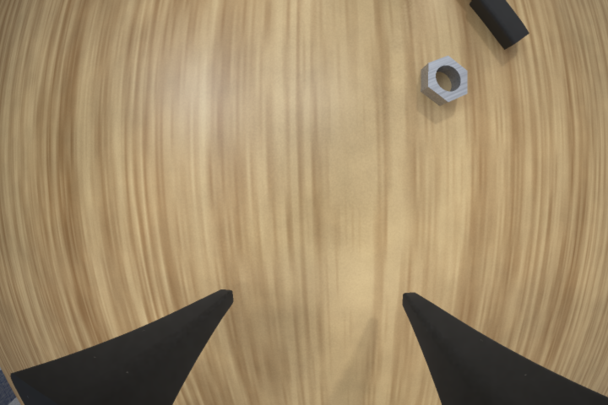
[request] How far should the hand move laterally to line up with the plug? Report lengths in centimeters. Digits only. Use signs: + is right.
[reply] 8.8
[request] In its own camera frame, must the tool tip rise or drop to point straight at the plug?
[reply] up
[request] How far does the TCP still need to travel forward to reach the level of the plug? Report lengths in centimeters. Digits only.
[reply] 1.8
